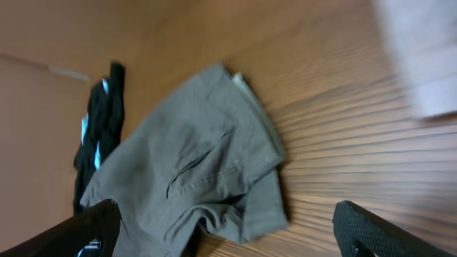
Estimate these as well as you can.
From the end effector fingertips to the grey shorts at (x=197, y=160) it is 0.235 m.
